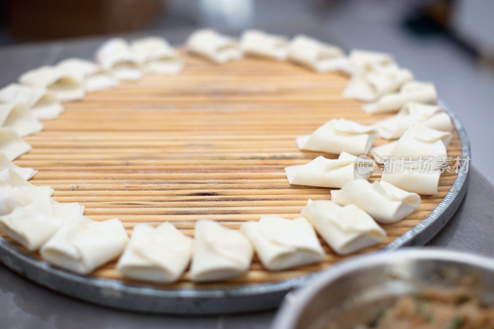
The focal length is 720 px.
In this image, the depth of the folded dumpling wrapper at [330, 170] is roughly 561 millimetres.
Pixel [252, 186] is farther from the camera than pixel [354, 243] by 78 millimetres.
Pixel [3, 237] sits 505 millimetres from the camera.
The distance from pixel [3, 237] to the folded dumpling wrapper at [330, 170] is 247 millimetres.
